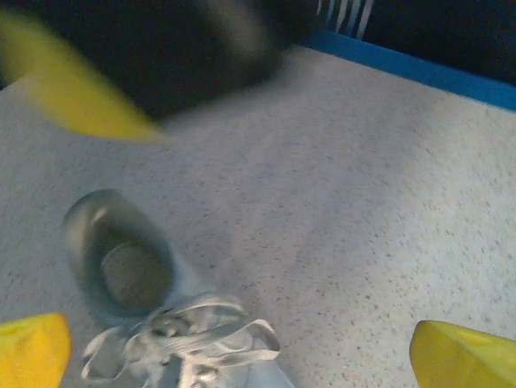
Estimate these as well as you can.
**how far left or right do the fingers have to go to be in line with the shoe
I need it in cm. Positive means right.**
-2

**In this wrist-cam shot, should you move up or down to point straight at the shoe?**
down

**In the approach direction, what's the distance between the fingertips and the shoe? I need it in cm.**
6

